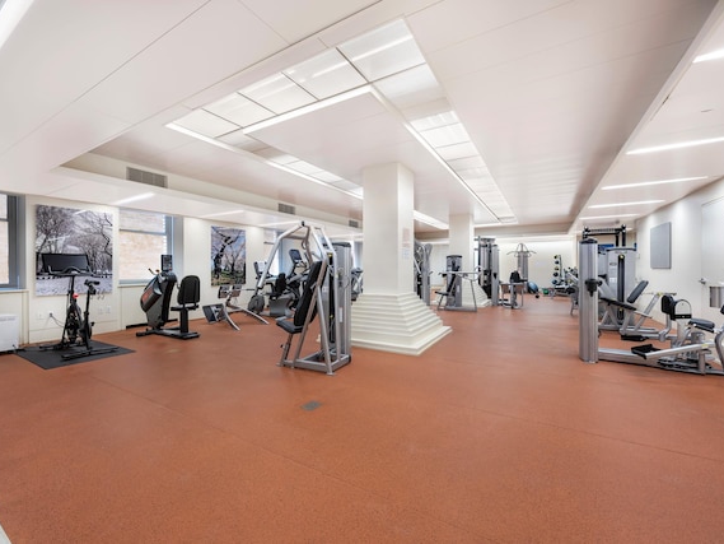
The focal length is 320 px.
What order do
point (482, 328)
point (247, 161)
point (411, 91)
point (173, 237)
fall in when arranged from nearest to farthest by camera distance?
point (411, 91)
point (247, 161)
point (482, 328)
point (173, 237)

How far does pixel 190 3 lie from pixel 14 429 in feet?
11.1

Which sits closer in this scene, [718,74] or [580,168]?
[718,74]

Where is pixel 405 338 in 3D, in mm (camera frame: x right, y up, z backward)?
(666, -997, -4732)

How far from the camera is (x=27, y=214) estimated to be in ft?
19.1

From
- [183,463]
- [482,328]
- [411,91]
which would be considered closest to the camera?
[183,463]

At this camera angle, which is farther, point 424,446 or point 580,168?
point 580,168

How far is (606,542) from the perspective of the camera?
1.38m

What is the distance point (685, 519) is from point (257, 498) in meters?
2.17

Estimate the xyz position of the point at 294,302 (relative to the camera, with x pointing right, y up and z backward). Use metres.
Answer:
(-1.61, -0.74, -7.74)

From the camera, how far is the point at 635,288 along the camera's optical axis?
237 inches

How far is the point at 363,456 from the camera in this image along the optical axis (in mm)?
2089

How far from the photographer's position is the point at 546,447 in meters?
2.12

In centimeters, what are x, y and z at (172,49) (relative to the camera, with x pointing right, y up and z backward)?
(-127, 150, -219)

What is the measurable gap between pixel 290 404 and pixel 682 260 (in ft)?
25.9

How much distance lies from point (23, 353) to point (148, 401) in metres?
3.82

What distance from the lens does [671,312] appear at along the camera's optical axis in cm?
399

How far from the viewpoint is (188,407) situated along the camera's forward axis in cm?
297

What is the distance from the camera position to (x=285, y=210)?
8838 millimetres

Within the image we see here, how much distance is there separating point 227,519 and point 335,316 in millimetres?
2605

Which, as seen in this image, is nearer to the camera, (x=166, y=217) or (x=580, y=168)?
(x=580, y=168)

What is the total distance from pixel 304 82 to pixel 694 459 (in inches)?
171

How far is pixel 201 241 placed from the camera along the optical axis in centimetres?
870
